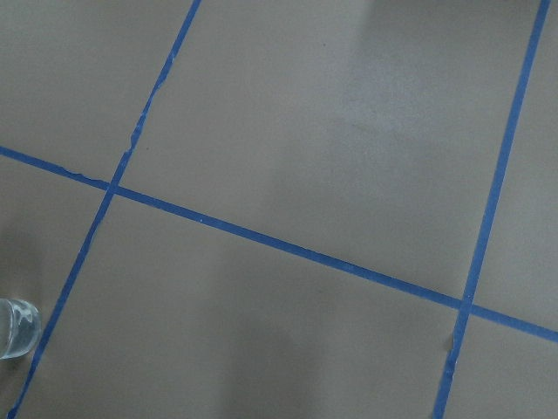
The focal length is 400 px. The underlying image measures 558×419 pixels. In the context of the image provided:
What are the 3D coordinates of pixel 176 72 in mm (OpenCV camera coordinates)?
(-125, -164, 488)

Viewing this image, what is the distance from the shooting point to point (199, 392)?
40.5 cm

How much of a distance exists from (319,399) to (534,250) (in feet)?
0.863

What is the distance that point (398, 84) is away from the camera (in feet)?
1.510

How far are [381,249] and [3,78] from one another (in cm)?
50.8

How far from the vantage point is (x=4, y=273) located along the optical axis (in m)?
0.450

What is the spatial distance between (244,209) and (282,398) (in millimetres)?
196

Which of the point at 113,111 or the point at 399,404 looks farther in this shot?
the point at 113,111

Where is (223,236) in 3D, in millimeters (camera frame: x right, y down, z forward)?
(-61, 31, 438)

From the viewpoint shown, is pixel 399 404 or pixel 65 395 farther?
pixel 65 395

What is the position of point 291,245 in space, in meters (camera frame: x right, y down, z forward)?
(0.012, 0.040, 0.430)

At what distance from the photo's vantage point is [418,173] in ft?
1.430

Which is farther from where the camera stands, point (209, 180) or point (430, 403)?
point (209, 180)

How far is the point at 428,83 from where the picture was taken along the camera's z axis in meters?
0.458

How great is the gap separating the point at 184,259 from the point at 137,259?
0.053 m

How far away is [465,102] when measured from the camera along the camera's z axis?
449mm

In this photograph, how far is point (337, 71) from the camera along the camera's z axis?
47.1 centimetres

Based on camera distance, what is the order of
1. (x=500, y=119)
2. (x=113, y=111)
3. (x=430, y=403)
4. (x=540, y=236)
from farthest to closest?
1. (x=113, y=111)
2. (x=500, y=119)
3. (x=540, y=236)
4. (x=430, y=403)

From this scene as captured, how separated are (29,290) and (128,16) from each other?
352 mm

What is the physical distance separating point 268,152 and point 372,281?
181mm

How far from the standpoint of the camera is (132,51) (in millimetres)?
500

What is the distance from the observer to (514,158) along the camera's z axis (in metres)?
0.430

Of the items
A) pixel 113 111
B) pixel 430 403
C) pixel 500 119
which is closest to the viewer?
pixel 430 403
